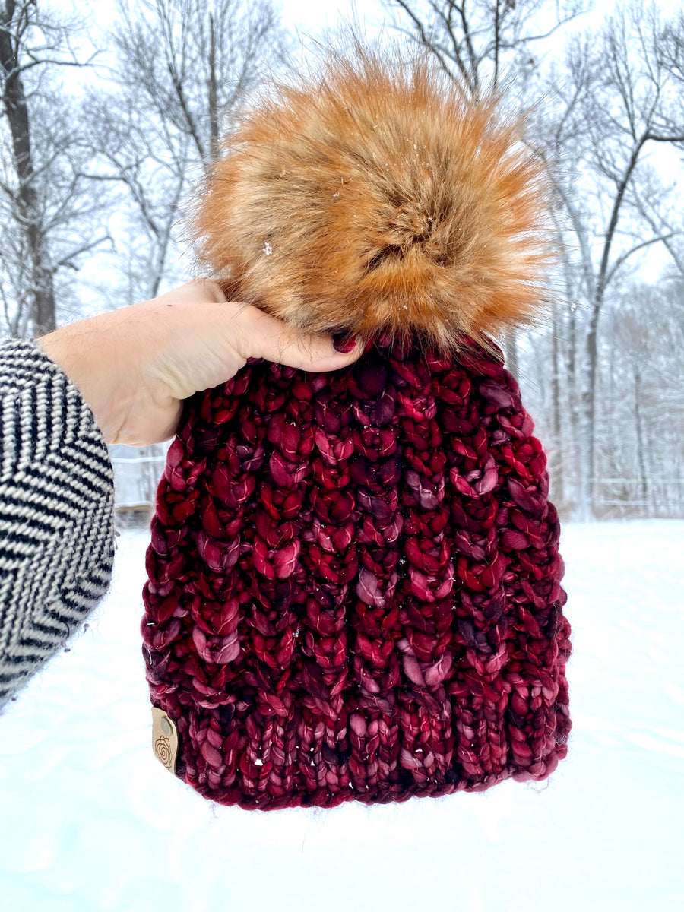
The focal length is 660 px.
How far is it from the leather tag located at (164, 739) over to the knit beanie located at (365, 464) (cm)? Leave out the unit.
16.5

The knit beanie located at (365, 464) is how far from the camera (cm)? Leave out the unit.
30.9

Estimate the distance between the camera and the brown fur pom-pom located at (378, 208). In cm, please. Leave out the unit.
28.5

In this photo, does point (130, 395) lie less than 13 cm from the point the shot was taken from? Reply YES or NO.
NO.

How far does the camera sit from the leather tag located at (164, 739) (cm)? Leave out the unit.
31.9

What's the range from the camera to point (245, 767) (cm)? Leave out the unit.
30.6

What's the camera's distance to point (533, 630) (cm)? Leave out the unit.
31.4

